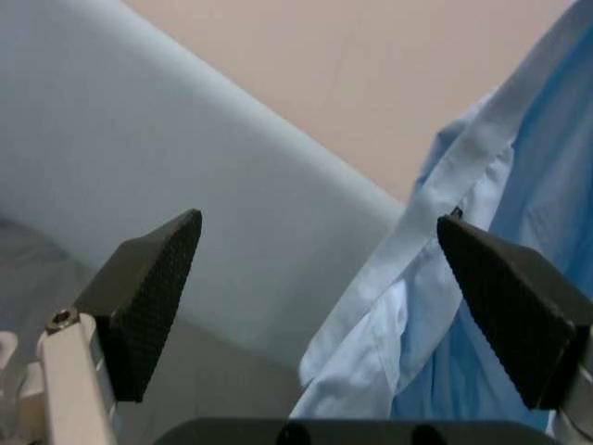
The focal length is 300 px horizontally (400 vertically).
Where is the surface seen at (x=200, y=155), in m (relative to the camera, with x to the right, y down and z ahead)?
(-0.090, -0.050, 0.288)

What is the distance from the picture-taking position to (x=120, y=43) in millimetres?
259

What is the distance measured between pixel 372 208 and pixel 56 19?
314 mm

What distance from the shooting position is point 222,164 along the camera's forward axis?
0.958 feet

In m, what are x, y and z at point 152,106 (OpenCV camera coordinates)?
(-0.131, -0.082, 0.276)

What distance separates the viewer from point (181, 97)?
0.902 feet

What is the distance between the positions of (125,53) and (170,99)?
4.6 centimetres

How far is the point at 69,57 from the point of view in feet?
0.876

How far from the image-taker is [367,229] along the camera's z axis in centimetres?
32.0

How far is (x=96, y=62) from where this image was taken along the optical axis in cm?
26.5

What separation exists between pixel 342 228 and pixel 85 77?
0.270 meters

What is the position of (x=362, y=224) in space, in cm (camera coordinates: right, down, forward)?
(7.3, 0.0, 31.8)

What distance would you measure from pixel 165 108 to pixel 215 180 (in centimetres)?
6.7

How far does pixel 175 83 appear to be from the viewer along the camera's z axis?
272mm

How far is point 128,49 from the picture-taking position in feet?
0.854

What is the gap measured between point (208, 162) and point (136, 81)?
81 millimetres

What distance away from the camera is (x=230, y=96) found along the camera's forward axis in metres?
0.280
